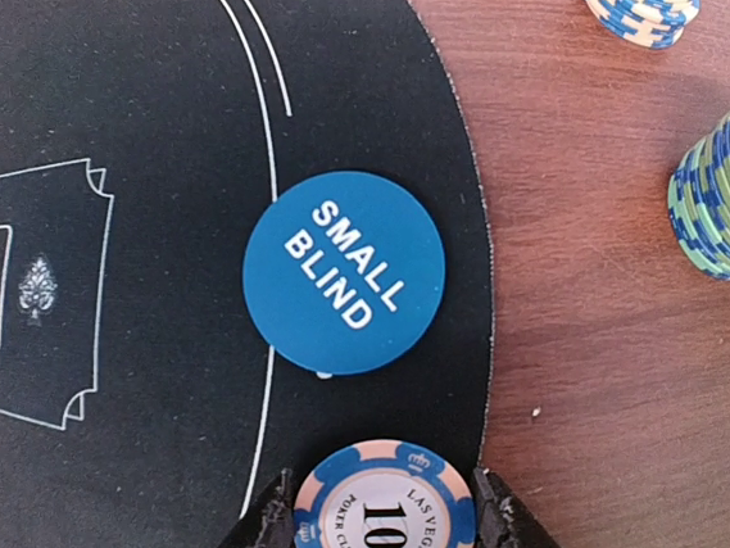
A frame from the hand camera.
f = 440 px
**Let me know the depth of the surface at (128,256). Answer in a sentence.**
The surface at (128,256) lies at roughly 11.3 cm from the camera.

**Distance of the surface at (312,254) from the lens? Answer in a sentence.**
From where the picture was taken, the surface at (312,254) is about 10.2 cm away.

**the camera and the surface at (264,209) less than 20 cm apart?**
Yep

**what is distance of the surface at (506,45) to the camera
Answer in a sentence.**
The distance between the lens and the surface at (506,45) is 11.5 cm.

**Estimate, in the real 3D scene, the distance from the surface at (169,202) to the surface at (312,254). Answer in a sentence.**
The 3D distance between the surface at (169,202) and the surface at (312,254) comes to 4.7 cm.

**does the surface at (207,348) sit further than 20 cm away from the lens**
Nope

